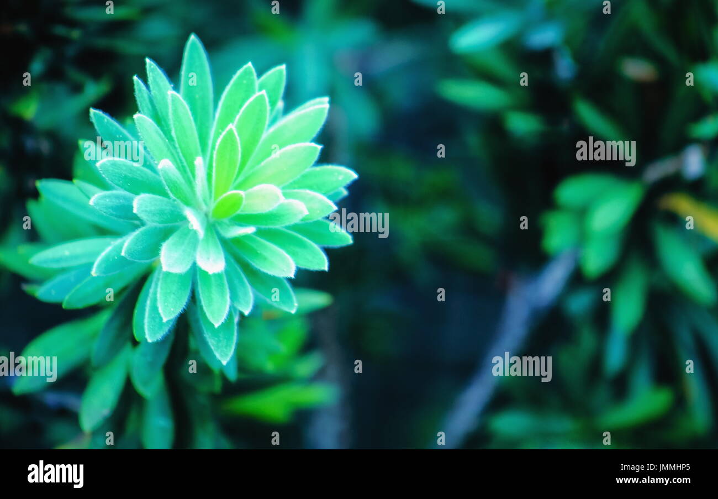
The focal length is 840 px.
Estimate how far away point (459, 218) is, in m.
0.325
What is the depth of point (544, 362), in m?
0.307
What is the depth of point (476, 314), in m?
0.415
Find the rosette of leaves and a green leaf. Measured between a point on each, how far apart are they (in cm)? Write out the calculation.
Rosette of leaves: pixel (184, 222), depth ~ 20.2 cm
Green leaf: pixel (198, 88), depth ~ 20.9 cm
Offset in the image plane ~ 3.4 cm
Depth offset = 20.9 - 20.2 = 0.7 cm
Straight-line distance = sqrt(offset in the image plane**2 + depth offset**2) = sqrt(3.4**2 + 0.7**2) = 3.5 cm
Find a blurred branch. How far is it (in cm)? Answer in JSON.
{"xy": [508, 341], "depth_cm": 30.4}
